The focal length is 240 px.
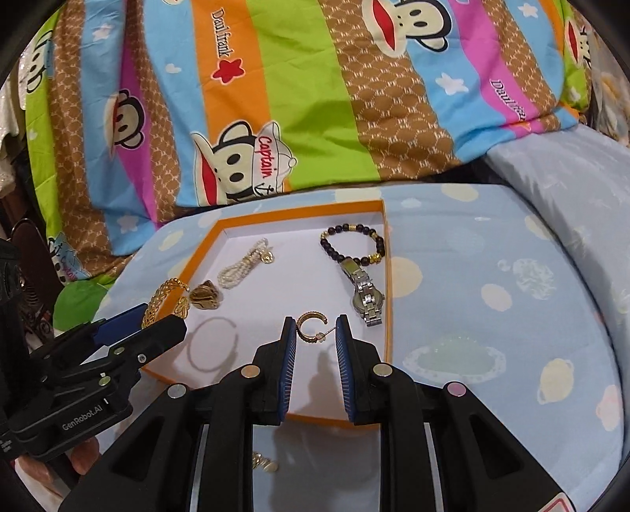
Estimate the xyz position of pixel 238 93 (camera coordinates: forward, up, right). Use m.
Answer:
(0.371, 0.334, -0.151)

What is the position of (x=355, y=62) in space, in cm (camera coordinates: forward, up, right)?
(33.2, 37.4, 7.3)

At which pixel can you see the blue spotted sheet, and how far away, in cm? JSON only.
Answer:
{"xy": [492, 315], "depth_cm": 14.9}

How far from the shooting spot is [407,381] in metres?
0.071

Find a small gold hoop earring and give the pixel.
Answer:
[308,325]

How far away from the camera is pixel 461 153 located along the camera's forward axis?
29.8 centimetres

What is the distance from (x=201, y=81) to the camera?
1.158 ft

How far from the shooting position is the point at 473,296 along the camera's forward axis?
16.6cm

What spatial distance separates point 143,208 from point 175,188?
152 mm

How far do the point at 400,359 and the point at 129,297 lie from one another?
14.36 inches

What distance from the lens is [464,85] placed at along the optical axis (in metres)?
0.303

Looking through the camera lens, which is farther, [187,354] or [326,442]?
[187,354]

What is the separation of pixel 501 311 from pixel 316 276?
16.6cm

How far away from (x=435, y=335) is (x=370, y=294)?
0.196 ft

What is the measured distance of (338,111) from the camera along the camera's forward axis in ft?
1.188

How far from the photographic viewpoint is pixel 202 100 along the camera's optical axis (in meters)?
0.368

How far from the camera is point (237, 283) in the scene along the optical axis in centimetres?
24.7

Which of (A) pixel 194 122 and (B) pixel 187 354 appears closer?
(B) pixel 187 354

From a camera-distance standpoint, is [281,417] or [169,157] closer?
[281,417]
